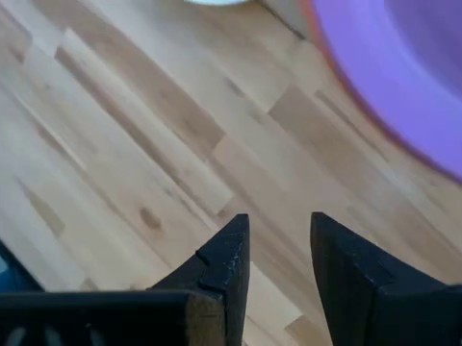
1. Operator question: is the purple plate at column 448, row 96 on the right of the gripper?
Yep.
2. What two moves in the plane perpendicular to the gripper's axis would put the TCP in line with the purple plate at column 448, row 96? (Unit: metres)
The sideways and vertical offset from the gripper's axis to the purple plate at column 448, row 96 is 0.149 m to the right and 0.027 m up.
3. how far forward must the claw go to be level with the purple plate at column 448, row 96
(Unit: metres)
The along-axis distance from the fingertips to the purple plate at column 448, row 96 works out to 0.163 m.
